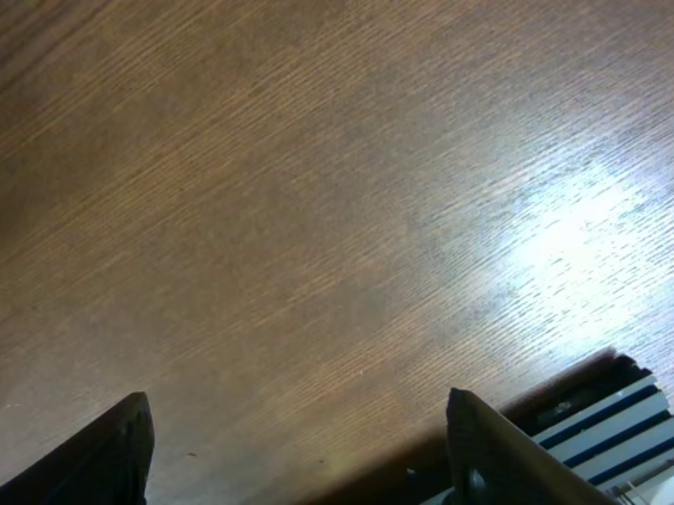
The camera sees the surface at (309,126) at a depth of 237 mm.
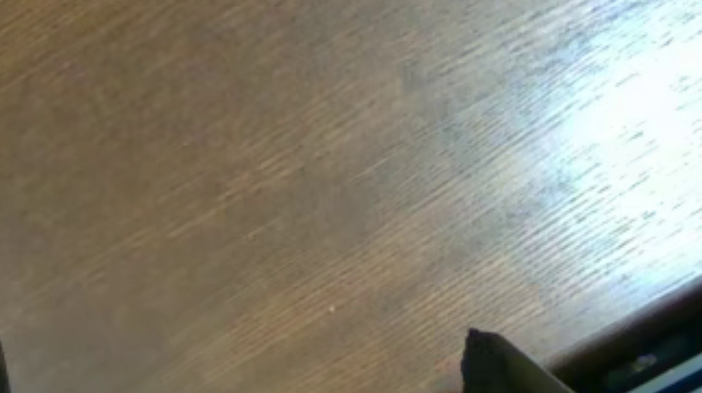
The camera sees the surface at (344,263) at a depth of 275 mm.
